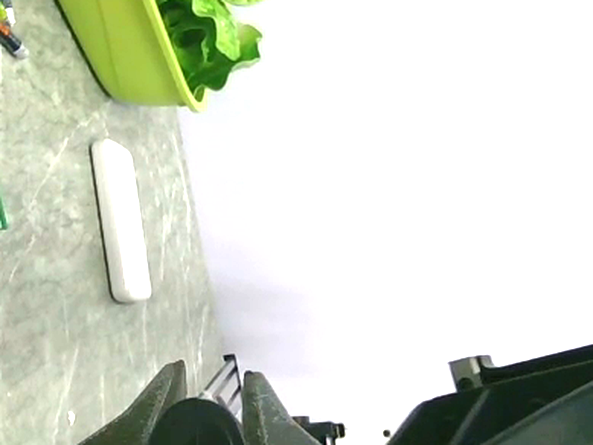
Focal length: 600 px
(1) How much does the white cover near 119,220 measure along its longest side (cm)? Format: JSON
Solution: {"answer_cm": 13}
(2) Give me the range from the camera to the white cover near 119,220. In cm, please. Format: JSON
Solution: {"answer_cm": 48}
